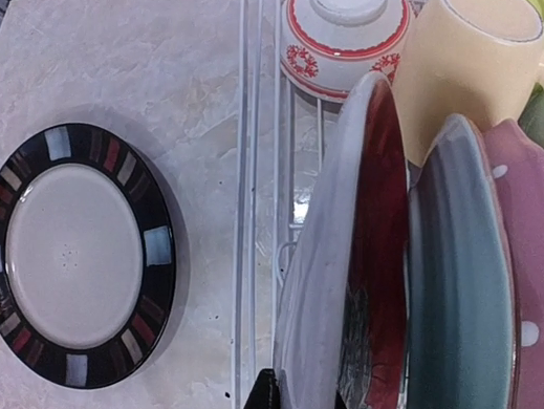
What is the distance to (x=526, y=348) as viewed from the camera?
0.237ft

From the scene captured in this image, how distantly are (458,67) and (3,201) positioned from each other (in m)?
0.375

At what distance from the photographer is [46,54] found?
32.4 cm

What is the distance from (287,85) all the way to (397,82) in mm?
105

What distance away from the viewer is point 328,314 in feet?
0.225

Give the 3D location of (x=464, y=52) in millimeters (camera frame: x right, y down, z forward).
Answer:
(87, -68, 142)

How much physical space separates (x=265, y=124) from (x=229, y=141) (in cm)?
3.1

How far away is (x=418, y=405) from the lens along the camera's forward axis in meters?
0.087

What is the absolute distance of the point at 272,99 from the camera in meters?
0.281

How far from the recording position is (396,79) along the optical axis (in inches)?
7.81

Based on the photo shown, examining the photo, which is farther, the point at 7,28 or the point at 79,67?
the point at 7,28

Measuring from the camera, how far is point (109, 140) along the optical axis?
271mm

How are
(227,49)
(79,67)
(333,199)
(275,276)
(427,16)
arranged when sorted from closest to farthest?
(333,199), (427,16), (275,276), (227,49), (79,67)

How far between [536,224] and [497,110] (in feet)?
0.316

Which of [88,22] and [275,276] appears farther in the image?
[88,22]

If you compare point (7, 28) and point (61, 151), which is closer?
point (61, 151)

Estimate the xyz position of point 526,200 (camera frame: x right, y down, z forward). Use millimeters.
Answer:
(73, -1, 89)

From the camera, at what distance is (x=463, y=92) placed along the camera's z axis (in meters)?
0.155

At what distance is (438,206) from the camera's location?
0.333ft

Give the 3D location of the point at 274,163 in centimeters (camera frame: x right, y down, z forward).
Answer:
(0.2, -3.1, 27.6)

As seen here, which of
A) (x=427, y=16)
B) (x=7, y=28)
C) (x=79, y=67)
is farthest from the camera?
(x=7, y=28)

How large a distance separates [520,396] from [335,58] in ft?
0.666
